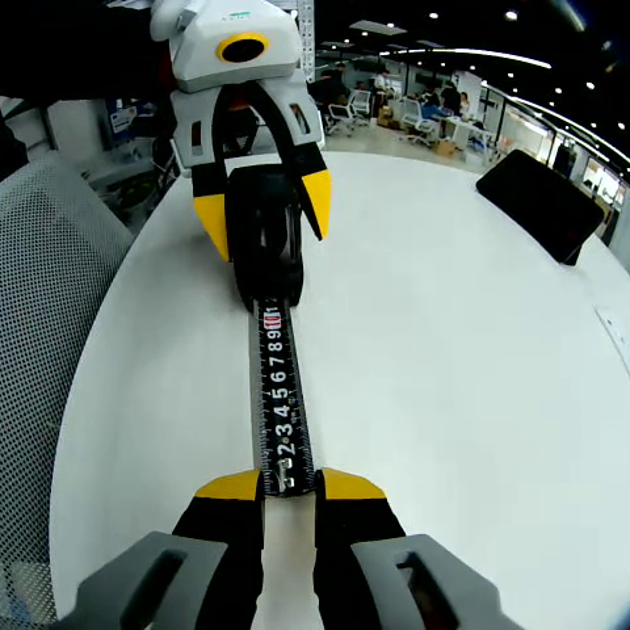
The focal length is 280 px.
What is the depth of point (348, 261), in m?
0.220
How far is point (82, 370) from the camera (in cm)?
16.0
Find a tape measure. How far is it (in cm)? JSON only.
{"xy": [285, 462], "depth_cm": 11.6}
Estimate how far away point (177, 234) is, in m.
0.256
